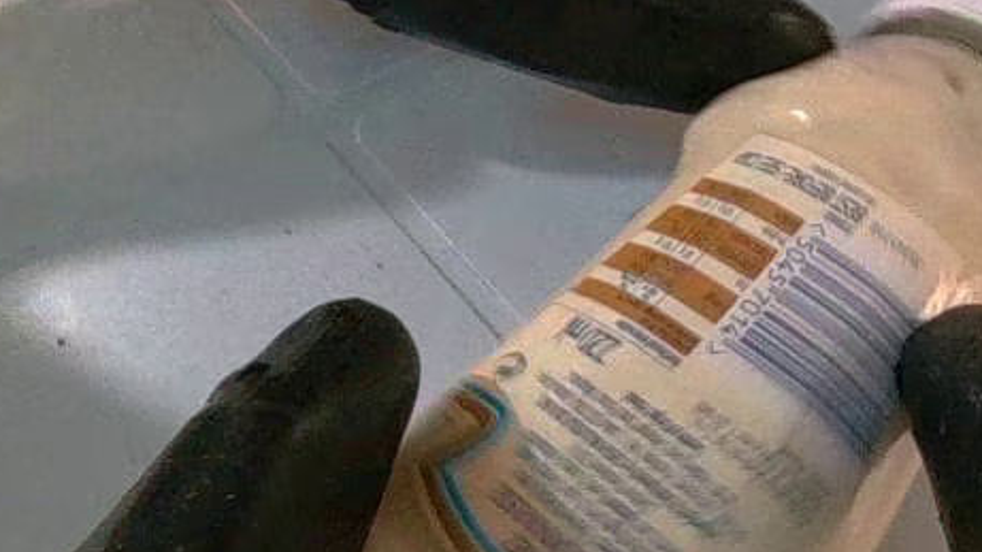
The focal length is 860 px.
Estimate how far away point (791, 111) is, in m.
0.117
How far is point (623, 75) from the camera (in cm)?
14.8
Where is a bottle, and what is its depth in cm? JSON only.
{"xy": [629, 529], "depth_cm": 9.3}
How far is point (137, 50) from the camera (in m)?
0.188
